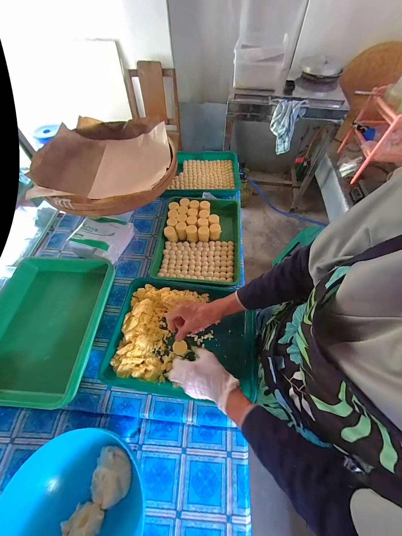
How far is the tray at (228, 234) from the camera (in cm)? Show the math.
Edge pixels: (154, 249), (241, 248)
True span ~ 29.5 cm
Span in pixels = sqrt((241 - 154)**2 + (249 - 248)**2) = 87 px
Focal length ~ 190 px
Depth = focal length * true span / span in pixels = 190 * 29.5 / 87 = 64.4 cm
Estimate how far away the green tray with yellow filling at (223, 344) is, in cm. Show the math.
Edge pixels: (99, 369), (257, 369)
True span ~ 41.0 cm
Span in pixels = 257 - 99 = 158 px
Depth = focal length * true span / span in pixels = 190 * 41.0 / 158 = 49.3 cm
